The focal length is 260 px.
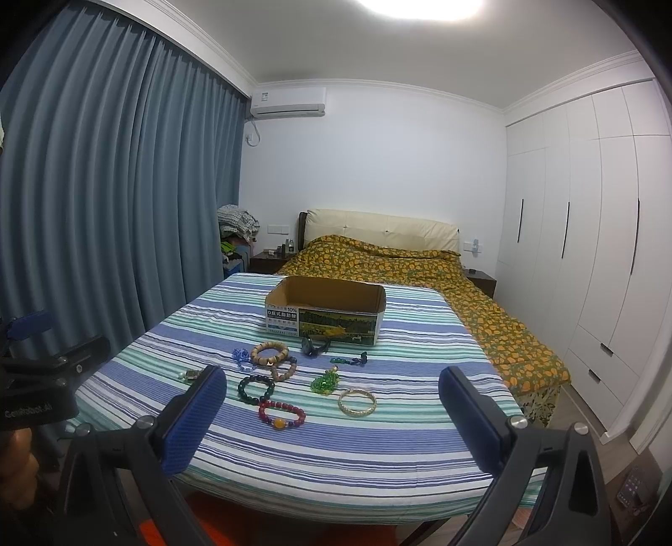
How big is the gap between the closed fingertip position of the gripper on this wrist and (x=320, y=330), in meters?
0.480

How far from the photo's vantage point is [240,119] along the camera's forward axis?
91.70 inches

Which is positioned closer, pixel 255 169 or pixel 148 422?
pixel 148 422

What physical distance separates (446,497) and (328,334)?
44.1 centimetres

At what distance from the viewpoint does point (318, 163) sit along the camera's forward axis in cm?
254.6

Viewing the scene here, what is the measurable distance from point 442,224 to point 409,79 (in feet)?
5.543

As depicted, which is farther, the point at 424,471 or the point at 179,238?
the point at 179,238

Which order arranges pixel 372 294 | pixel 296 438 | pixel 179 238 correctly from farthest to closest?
pixel 179 238 > pixel 372 294 > pixel 296 438

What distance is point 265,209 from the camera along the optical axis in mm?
2773

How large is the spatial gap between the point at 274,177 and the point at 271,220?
0.500m

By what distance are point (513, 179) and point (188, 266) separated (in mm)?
3421

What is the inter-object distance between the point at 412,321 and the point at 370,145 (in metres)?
2.367

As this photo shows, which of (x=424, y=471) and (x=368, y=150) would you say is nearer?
(x=424, y=471)

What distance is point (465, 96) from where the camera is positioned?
6.700ft

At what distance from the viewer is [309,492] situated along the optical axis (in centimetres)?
24.6

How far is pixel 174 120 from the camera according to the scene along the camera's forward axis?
1.331 metres

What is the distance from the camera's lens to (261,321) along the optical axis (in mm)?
689

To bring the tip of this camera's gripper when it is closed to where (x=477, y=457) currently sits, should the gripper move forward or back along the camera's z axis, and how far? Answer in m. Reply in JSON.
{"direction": "back", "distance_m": 0.063}

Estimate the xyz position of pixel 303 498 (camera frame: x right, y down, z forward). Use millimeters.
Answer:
(-34, 254, 238)

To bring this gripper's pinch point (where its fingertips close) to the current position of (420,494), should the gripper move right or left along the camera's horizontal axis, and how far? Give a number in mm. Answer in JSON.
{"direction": "right", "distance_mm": 113}

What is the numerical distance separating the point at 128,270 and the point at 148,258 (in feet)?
0.682

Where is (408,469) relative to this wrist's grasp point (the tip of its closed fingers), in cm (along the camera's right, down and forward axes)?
(10.5, 20.8, 14.9)

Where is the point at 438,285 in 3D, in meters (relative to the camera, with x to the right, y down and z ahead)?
(0.900, -0.043, 2.038)

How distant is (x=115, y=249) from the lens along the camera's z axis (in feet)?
3.614

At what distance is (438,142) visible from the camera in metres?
2.329

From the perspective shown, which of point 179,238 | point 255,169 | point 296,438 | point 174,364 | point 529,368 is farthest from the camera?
point 255,169

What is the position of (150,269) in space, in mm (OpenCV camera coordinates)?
(-1219, -143, 1437)
